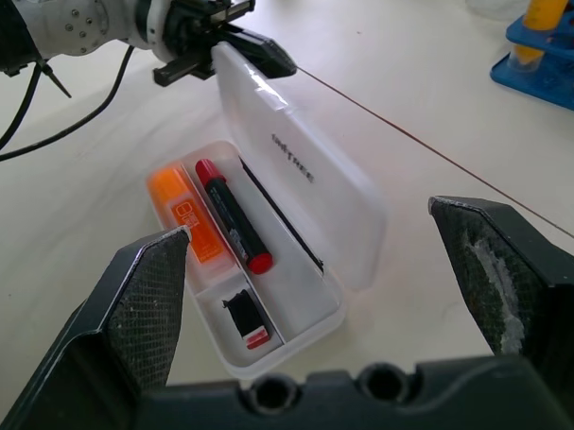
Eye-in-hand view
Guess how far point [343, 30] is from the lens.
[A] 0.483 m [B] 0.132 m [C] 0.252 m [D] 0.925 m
A
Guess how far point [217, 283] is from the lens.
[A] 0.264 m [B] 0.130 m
A
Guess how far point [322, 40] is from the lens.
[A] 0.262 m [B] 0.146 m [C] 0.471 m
C
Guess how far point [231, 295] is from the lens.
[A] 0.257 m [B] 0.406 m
A
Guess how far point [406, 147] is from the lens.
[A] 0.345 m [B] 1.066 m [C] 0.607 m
A
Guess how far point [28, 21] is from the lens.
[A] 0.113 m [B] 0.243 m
B
